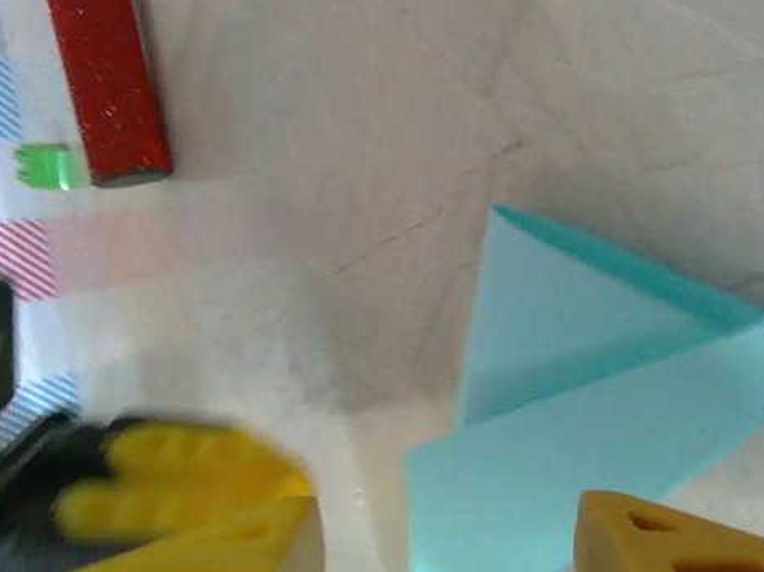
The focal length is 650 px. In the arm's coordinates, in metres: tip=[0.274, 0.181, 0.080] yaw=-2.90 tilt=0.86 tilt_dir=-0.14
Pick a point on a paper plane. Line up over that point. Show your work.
Paper plane: at (611, 384)
Going straight down, the gripper lands at: (669, 416)
Error right in the image ≈ -0.012 m
Error up in the image ≈ 0.005 m
Image right, in the arm's axes = (cos(yaw), sin(yaw)) = (cos(-2.90), sin(-2.90)) = (-0.971, -0.239)
Image up, in the arm's axes = (-sin(yaw), cos(yaw)) = (0.239, -0.971)
Move = error right × image right + error up × image up = -0.012 × (-0.971, -0.239) + 0.005 × (0.239, -0.971) = (0.013, -0.002) m
Goal = tip + move = (0.274, 0.181) + (0.013, -0.002) = (0.287, 0.179) m
Distance to move = √(0.013² + (-0.002)²) = 0.013 m
Lined up already (within 0.02 m)? 0.013 < 0.02, so yes
